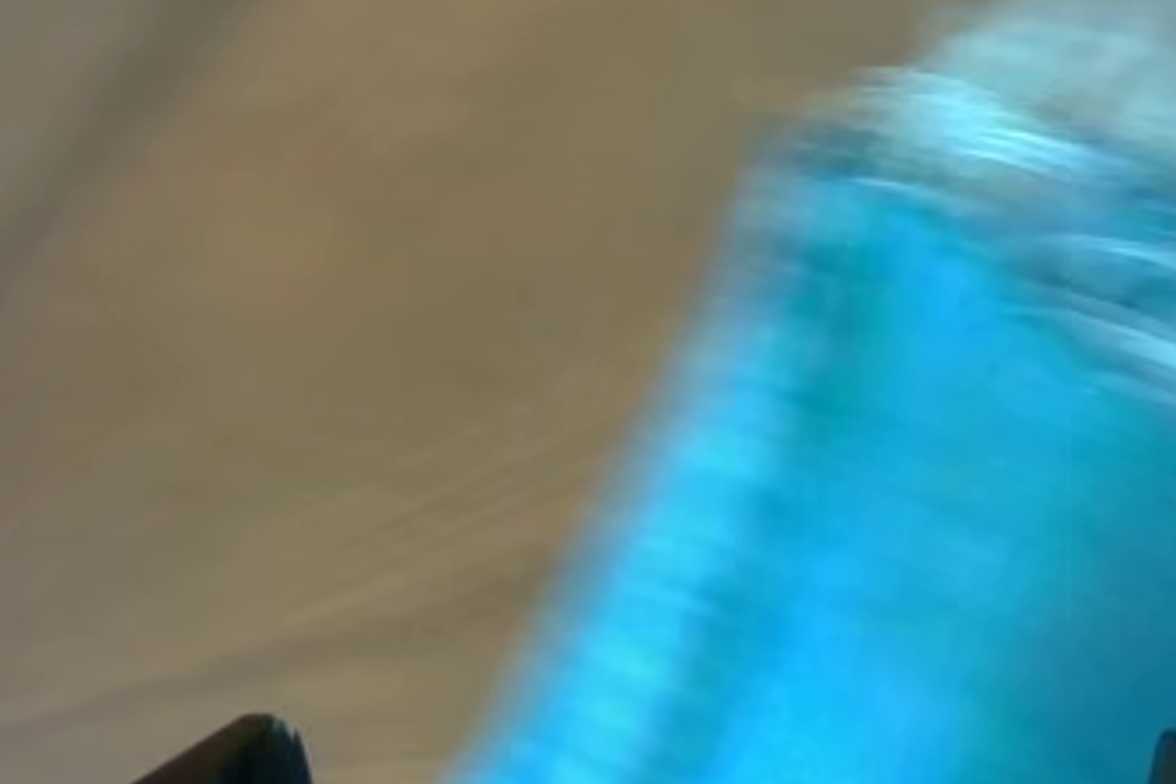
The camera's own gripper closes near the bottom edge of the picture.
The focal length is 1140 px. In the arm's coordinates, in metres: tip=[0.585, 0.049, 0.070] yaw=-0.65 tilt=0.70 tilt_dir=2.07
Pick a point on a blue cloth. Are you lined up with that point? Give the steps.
Blue cloth: pixel (939, 572)
Spot straight below the gripper: (1056, 558)
Error right in the image ≈ -0.018 m
Error up in the image ≈ -0.006 m
Image right, in the arm's axes = (cos(yaw), sin(yaw)) = (cos(-0.65), sin(-0.65)) = (0.796, -0.605)
Image up, in the arm's axes = (-sin(yaw), cos(yaw)) = (0.605, 0.796)
Move = error right * image right + error up * image up = -0.018 * (0.796, -0.605) + (-0.006) * (0.605, 0.796) = (-0.018, 0.006) m
Goal = tip + move = (0.585, 0.049) + (-0.018, 0.006) = (0.567, 0.055) m
Length of the move = sqrt((-0.018)^2 + 0.006^2) = 0.019 m
Lined up (within 0.02 m)? 0.019 < 0.02, so yes
